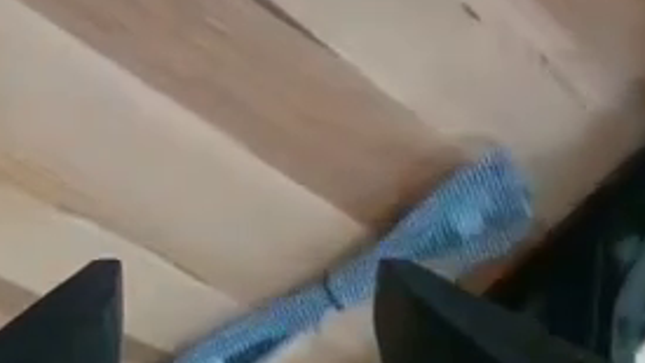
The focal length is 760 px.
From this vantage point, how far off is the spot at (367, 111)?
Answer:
282 millimetres
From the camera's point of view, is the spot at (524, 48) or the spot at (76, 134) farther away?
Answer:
The spot at (524, 48)
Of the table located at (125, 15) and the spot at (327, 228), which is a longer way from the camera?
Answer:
The spot at (327, 228)
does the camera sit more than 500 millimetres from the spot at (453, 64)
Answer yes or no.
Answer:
No
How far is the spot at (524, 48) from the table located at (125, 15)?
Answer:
146 millimetres
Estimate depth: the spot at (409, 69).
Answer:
278 millimetres
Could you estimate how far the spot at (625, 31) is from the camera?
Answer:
303 millimetres
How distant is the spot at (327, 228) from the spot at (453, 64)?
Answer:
79 millimetres
